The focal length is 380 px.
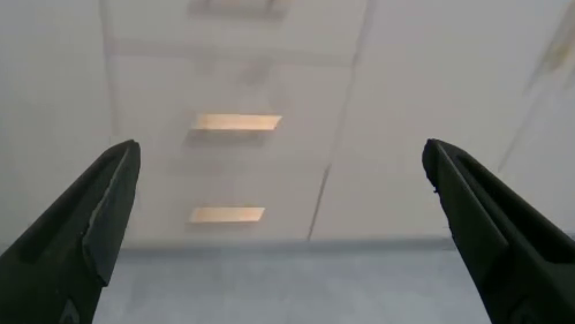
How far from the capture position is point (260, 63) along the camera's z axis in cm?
59.9

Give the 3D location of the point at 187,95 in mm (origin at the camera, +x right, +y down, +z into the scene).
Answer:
(-163, -108, 602)

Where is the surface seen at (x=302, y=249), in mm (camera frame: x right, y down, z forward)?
(35, 219, 949)

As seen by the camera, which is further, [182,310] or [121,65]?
[182,310]

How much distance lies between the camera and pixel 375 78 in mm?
658

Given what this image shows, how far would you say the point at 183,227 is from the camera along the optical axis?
30.19 inches

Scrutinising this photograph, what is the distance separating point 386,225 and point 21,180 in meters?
0.751

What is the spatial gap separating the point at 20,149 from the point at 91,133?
0.413 ft

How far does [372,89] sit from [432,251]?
1.872 feet

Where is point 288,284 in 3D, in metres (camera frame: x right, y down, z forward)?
(0.001, 0.280, 0.869)

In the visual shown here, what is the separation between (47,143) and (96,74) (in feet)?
0.525

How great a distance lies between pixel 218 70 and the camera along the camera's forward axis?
0.590 meters

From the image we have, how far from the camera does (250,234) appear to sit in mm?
814

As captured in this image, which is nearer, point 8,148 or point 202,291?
point 8,148

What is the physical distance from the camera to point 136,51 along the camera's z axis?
0.545m

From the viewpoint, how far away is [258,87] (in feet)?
2.034

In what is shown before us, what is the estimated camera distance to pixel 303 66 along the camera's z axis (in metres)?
0.617

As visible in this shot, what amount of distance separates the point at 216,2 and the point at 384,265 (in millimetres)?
735

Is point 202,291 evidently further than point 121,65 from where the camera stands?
Yes

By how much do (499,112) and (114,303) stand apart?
863 mm

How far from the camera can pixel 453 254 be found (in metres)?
1.047
